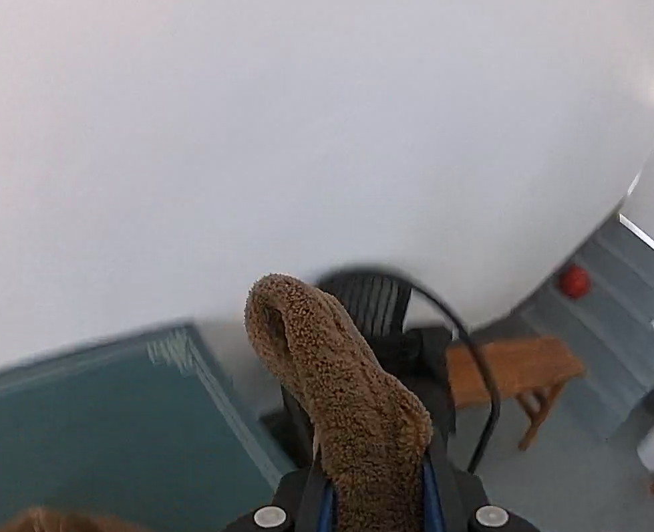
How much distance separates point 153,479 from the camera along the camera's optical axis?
43.1 centimetres

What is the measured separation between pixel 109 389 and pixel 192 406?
13.1 centimetres

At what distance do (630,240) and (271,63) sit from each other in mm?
2945

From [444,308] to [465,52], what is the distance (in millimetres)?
599

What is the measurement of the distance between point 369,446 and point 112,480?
0.470 meters

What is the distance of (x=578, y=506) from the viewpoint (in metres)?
1.418

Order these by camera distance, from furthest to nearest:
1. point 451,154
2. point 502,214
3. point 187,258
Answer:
point 502,214 → point 451,154 → point 187,258

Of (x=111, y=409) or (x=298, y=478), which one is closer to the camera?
(x=298, y=478)

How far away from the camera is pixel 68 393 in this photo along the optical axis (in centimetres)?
49.2

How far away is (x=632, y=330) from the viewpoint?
2.106 m

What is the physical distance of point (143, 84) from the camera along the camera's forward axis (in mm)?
420

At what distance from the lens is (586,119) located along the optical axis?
3.770 feet

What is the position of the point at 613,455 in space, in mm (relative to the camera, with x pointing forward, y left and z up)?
(1774, -1649, -1054)

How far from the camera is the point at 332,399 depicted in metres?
0.103

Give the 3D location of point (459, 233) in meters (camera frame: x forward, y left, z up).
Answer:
(1.126, -0.370, 0.098)

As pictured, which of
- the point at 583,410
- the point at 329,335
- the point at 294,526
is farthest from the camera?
the point at 583,410

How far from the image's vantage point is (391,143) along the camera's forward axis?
0.750m

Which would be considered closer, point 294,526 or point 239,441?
point 294,526

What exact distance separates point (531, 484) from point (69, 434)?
5.884 ft

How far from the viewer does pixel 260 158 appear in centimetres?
60.6

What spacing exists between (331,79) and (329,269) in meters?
0.418

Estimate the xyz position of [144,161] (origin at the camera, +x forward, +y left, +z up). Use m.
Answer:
(0.489, 0.237, 0.141)

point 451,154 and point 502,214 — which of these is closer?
point 451,154
